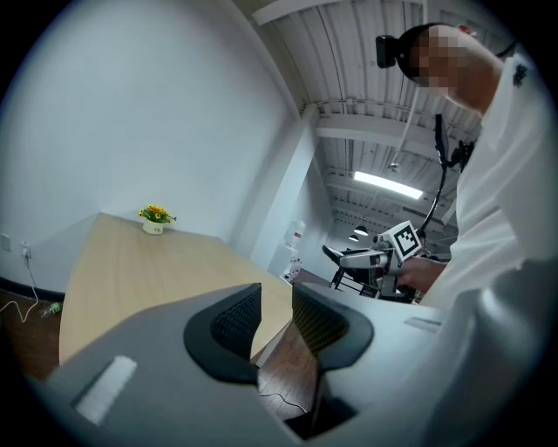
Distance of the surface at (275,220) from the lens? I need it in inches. 67.1 in
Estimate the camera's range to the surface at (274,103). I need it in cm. 129.1 cm
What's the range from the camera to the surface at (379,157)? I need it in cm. 224.7 cm
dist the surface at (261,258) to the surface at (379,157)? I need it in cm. 306.9 cm
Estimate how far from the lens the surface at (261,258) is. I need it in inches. 66.3 in
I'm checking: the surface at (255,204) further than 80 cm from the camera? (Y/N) Y
